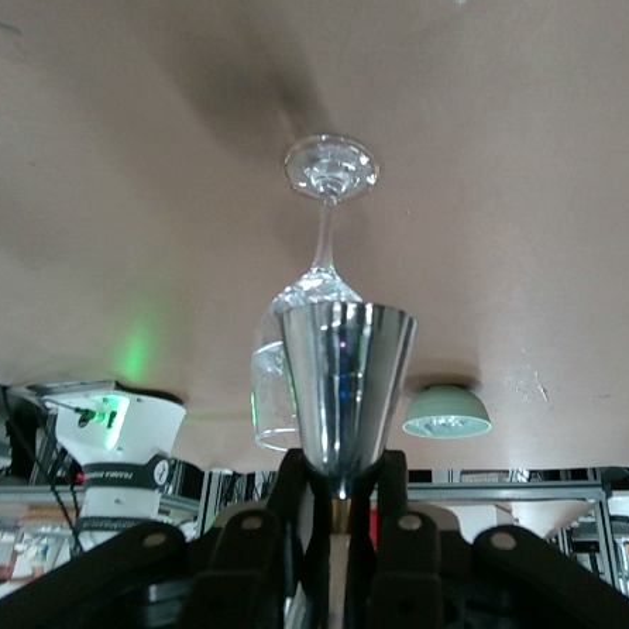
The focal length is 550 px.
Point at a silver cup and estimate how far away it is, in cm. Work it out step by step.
Position in the image: (347, 347)
Opposite edges: (348, 302), (348, 497)
Apparent size = 497 − 302 = 195 px
Actual size ≈ 5.0 cm
Distance from the camera = focal length × actual size / apparent size = 550 × 5.0 / 195 = 14.1 cm
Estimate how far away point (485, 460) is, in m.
1.389
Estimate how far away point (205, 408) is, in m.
0.978
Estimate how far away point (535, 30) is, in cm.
29.4
